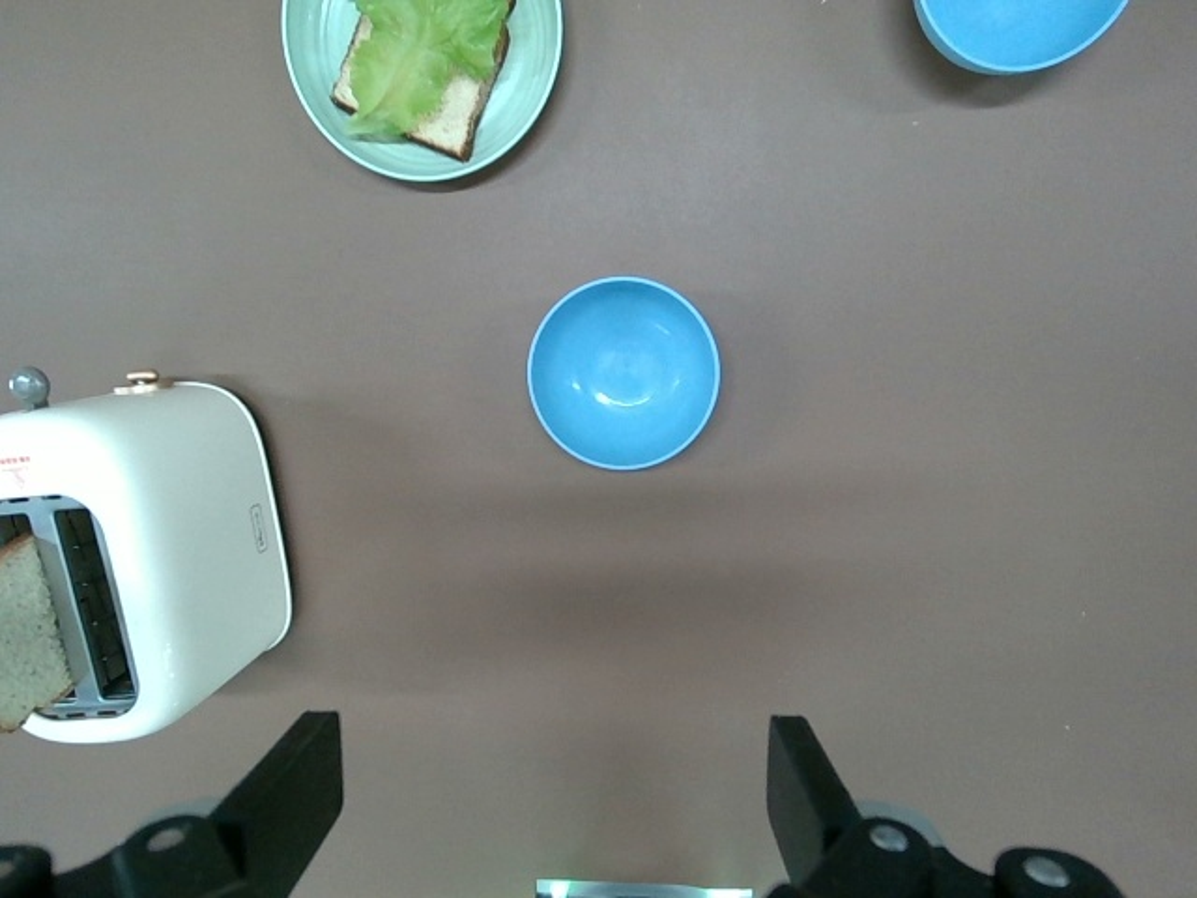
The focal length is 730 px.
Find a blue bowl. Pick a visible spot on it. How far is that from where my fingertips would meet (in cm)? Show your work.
Where the fingertips would meet: pixel (559, 731), depth ~ 16.4 cm
Blue bowl: pixel (625, 356), depth ~ 54.3 cm
Ahead = object depth - fingertip depth = 54.3 - 16.4 = 37.9 cm
Right of the fingertips ~ 2.6 cm
Down from the fingertips ~ -13.7 cm
Straight-line distance = sqrt(ahead**2 + right**2 + down**2) = sqrt(37.9**2 + 2.6**2 + (-13.7)**2) = 40.4 cm
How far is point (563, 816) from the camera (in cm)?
64.1
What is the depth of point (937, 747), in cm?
59.8
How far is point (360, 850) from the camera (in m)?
0.667
